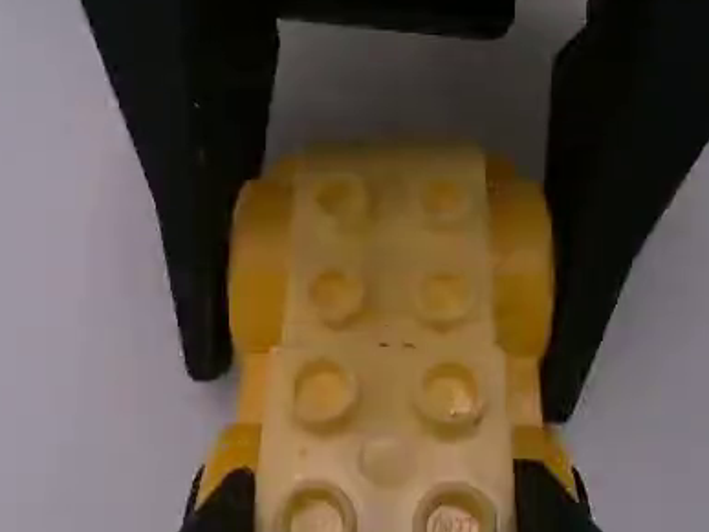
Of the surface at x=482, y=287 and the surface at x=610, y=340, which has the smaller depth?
the surface at x=482, y=287

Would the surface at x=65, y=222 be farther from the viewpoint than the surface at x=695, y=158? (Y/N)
Y

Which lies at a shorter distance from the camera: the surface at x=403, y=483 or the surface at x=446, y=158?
the surface at x=403, y=483

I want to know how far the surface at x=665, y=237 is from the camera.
15.4 cm

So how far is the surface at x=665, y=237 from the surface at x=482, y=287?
7.8 cm

